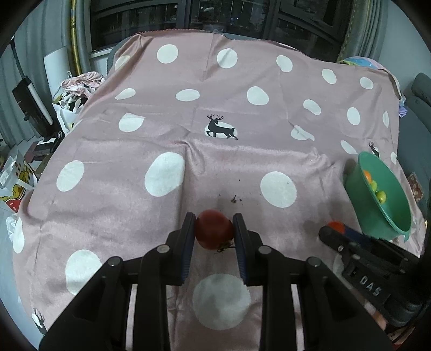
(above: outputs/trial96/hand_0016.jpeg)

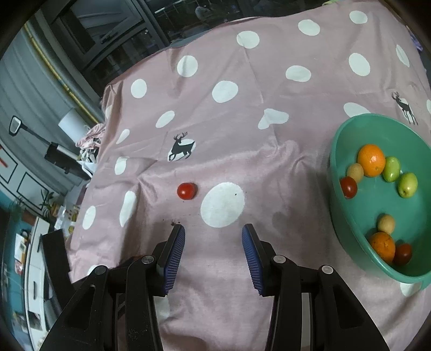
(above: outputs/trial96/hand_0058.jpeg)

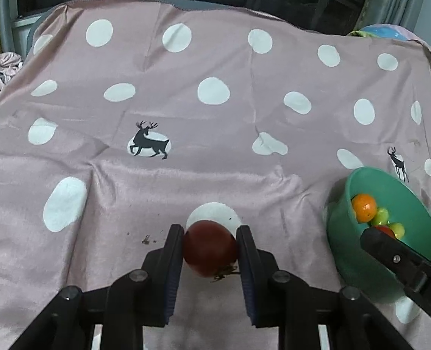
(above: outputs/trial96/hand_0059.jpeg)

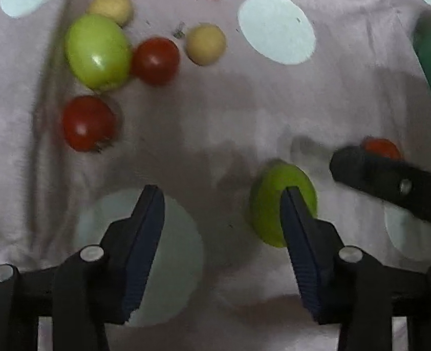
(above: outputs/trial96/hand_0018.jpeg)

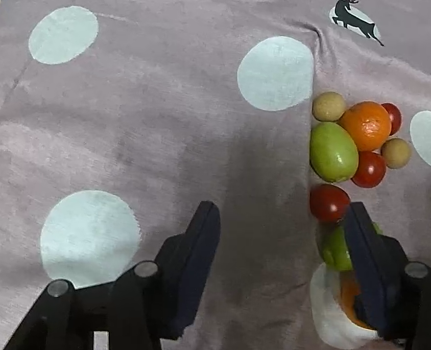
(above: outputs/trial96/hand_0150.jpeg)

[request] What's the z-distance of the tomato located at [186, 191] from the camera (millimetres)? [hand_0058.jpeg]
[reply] 254mm
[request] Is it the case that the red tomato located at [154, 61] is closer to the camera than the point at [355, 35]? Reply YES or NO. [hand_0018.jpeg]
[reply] YES
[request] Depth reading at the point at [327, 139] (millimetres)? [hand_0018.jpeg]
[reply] 203mm
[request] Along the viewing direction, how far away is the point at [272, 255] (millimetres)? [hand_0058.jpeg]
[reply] 82mm
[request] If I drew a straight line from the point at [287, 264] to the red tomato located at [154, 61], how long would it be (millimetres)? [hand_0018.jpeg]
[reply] 134mm
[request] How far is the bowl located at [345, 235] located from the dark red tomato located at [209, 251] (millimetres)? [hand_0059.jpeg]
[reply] 195mm
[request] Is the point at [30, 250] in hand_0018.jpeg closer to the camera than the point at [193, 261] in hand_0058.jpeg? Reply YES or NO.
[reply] YES
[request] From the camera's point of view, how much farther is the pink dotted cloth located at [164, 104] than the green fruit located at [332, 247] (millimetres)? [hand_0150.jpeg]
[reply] 38mm
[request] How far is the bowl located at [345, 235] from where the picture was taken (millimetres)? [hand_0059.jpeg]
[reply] 227mm
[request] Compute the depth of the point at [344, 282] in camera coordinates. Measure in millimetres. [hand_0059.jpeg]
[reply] 229mm
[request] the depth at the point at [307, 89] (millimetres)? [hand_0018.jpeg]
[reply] 210mm
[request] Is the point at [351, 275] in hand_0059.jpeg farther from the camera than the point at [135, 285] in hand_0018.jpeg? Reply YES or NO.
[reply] YES
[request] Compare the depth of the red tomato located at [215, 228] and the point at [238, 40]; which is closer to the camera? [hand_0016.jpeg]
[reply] The red tomato located at [215, 228]
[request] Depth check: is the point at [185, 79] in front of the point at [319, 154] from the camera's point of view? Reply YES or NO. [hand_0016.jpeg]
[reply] NO
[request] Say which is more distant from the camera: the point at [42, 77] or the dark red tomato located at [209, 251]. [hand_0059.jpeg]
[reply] The point at [42, 77]
